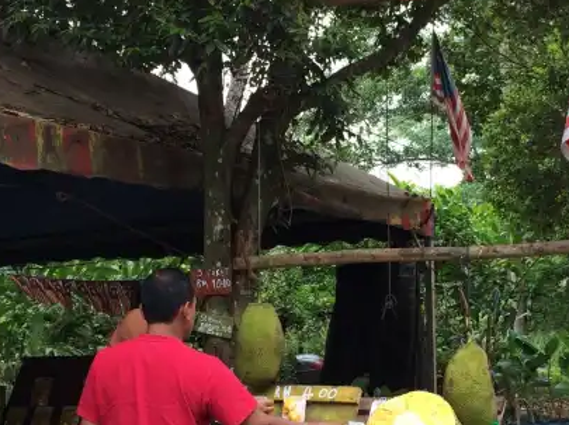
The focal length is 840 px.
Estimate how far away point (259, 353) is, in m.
3.742
